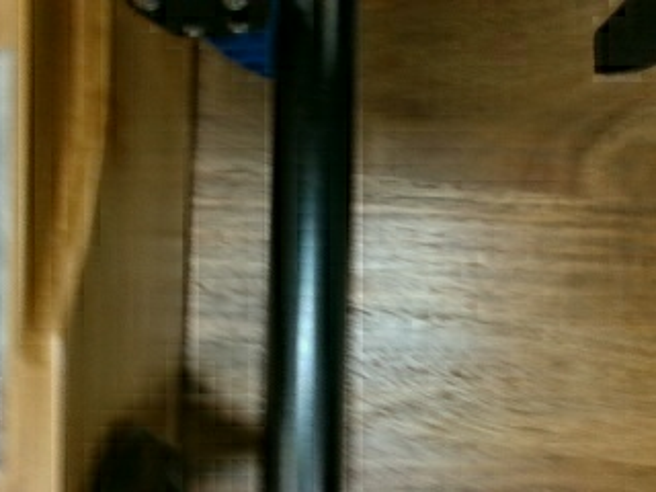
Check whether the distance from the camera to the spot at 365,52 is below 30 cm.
Yes
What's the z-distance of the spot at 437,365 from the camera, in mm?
That's 219 mm.
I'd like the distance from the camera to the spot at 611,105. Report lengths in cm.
Its depth is about 21.7 cm.
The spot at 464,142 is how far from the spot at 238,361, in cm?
That's roughly 11.0 cm.
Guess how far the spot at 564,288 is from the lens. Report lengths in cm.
21.7 cm from the camera.
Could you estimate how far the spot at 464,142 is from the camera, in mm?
219 mm from the camera.
